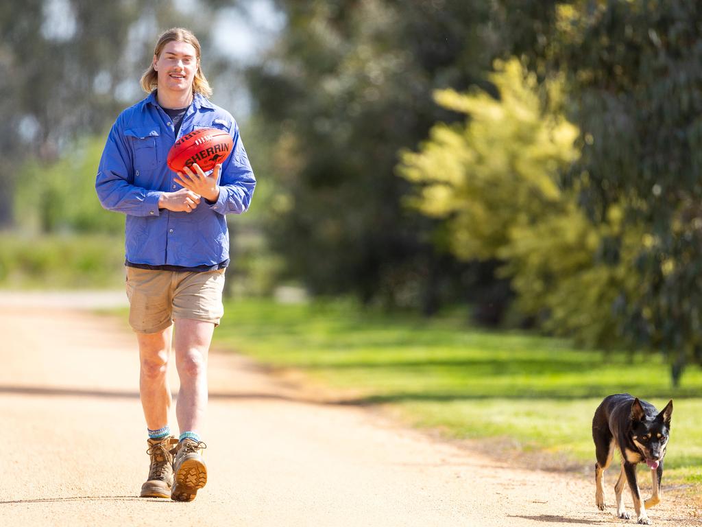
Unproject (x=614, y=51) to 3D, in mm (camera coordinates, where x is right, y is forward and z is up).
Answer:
(2966, 26687, 2380)

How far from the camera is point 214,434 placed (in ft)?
67.2

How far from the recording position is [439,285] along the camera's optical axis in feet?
211

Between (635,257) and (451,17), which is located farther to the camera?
(451,17)

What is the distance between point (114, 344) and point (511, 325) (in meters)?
14.9

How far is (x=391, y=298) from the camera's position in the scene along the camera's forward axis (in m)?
68.9

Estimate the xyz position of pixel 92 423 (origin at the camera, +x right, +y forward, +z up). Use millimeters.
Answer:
(-2282, 20969, -1409)

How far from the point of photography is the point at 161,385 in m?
13.8

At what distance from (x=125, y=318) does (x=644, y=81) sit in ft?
129

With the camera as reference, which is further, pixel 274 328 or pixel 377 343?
pixel 274 328

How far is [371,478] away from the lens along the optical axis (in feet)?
53.2

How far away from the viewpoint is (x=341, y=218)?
64.9 m

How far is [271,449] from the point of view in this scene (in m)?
18.9

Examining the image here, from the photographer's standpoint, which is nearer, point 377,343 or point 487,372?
point 487,372

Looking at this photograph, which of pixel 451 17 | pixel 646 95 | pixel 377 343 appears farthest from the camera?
pixel 451 17

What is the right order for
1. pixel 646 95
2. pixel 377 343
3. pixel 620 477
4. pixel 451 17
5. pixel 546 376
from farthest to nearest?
pixel 451 17 > pixel 377 343 > pixel 546 376 > pixel 646 95 > pixel 620 477

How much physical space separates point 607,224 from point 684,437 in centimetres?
1249

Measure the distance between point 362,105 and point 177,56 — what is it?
46344 mm

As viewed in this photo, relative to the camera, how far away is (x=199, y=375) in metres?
13.2

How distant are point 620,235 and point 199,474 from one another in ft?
54.8

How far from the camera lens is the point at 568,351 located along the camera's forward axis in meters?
42.9

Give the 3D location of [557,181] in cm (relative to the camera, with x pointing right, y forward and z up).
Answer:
(253, 2911, 101)

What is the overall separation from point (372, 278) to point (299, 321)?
186 inches
